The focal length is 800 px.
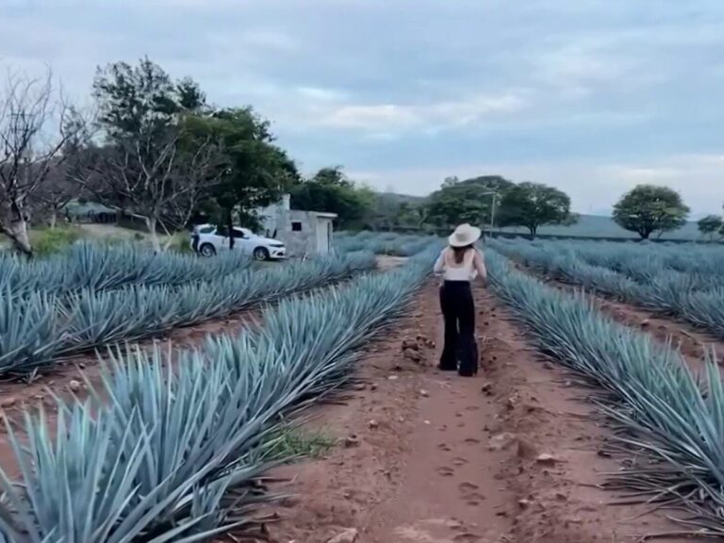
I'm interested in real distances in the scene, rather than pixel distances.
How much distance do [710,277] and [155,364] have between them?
1401 cm

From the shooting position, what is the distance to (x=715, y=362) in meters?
4.16

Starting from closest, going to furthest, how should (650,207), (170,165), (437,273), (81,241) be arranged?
(437,273) < (81,241) < (170,165) < (650,207)

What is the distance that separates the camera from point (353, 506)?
3499mm

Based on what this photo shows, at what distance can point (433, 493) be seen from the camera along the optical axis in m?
3.99

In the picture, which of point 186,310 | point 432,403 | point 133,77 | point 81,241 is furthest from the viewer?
point 133,77

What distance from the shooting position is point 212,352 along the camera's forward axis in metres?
5.04

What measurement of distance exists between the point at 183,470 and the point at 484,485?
5.64ft

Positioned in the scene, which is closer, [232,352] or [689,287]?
[232,352]

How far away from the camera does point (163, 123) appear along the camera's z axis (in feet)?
110

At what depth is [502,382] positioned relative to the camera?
667cm

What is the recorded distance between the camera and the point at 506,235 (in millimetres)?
63942

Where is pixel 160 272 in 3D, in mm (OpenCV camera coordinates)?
(-3226, 23, 12863)

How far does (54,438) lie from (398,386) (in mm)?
2808

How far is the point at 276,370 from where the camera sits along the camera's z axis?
16.2ft

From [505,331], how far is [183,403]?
24.8 feet

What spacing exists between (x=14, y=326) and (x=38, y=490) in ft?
12.6

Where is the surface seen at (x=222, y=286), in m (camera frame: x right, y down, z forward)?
(-2.07, 0.22, 11.86)

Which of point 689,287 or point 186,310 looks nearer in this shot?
point 186,310

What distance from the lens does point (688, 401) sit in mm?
4156

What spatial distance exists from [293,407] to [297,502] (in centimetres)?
186

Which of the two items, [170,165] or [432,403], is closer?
[432,403]

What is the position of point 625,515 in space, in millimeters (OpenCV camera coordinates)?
(1149, 1063, 3439)
